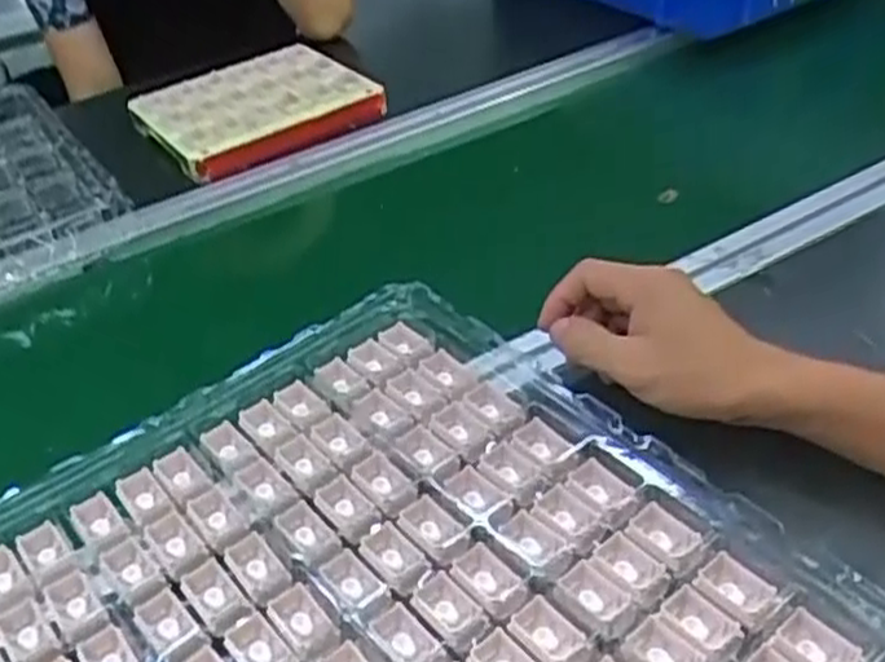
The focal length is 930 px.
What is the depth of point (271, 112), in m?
0.89
